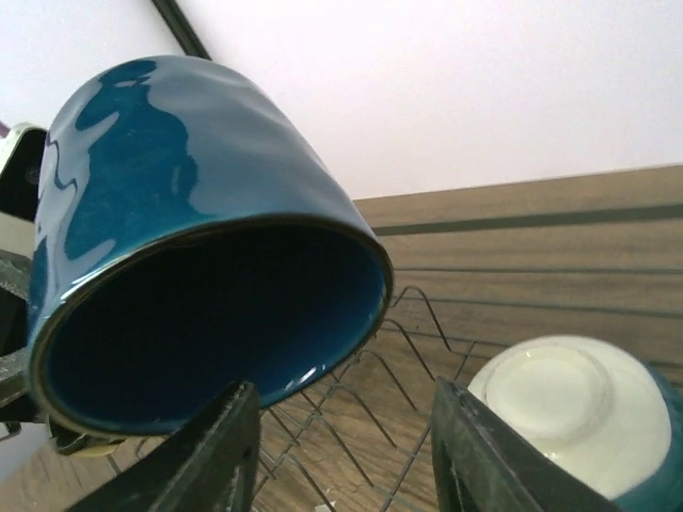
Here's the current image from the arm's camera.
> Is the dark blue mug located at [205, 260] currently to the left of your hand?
yes
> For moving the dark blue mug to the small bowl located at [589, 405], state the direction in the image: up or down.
down
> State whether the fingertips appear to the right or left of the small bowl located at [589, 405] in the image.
left
